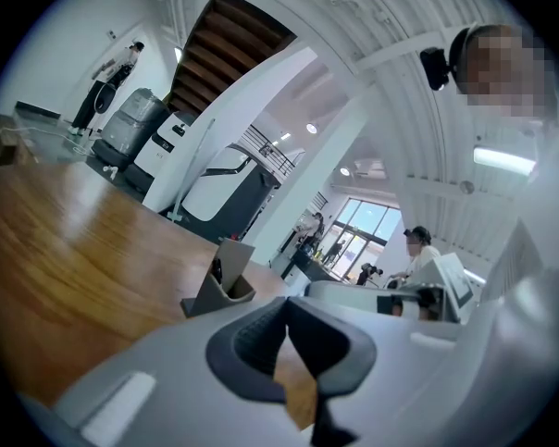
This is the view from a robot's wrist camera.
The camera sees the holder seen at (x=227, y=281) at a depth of 0.24 m.
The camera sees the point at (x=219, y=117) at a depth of 0.90 m.
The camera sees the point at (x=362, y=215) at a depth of 6.48 m.
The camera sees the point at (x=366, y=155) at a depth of 4.83 m.
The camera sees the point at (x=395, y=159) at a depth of 1.69 m.
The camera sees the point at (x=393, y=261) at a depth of 4.36 m.
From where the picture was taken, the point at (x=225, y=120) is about 1.09 m away.
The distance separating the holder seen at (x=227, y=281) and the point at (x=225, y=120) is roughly 1.42 m.
